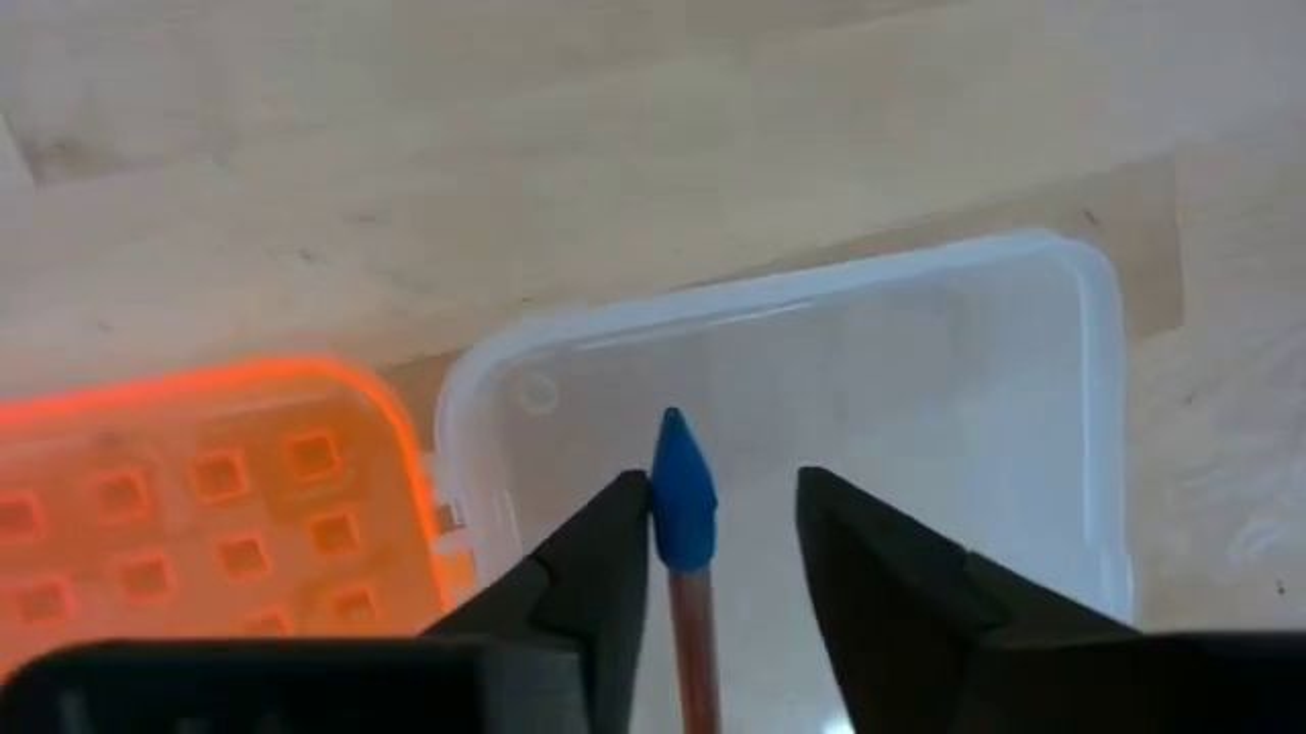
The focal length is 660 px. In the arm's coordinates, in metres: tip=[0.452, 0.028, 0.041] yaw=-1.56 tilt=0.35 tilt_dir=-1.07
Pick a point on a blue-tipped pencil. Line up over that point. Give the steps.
Blue-tipped pencil: pixel (682, 478)
Going straight down, the gripper lands at: (655, 433)
Error right in the picture: about -0.009 m (measured in the arm's xy plane; from this camera angle, the point appears right of the landing spot)
Error up in the picture: about 0.005 m (measured in the arm's xy plane; from this camera angle, the point appears below the landing spot)
Picture right, in the arm's axes = (cos(yaw), sin(yaw)) = (cos(-1.56), sin(-1.56)) = (0.011, -1.000)
Picture up, in the arm's axes = (-sin(yaw), cos(yaw)) = (1.000, 0.011)
Move = error right * picture right + error up * picture up = -0.009 * (0.011, -1.000) + 0.005 * (1.000, 0.011) = (0.005, 0.009) m
Goal = tip + move = (0.452, 0.028) + (0.005, 0.009) = (0.457, 0.037) m
Length of the move = sqrt(0.005^2 + 0.009^2) = 0.010 m
Lined up before the move (within 0.02 m)? 0.010 < 0.02, so yes
